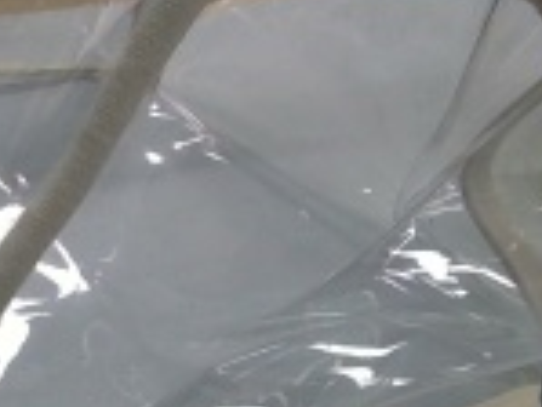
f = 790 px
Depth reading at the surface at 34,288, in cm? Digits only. 22.5
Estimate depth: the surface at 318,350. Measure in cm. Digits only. 23.3
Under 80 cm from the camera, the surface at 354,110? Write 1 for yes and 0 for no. 1
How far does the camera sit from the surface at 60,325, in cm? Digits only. 21.5
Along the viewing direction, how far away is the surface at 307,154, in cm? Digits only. 35.1
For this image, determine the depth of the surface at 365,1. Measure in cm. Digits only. 59.8
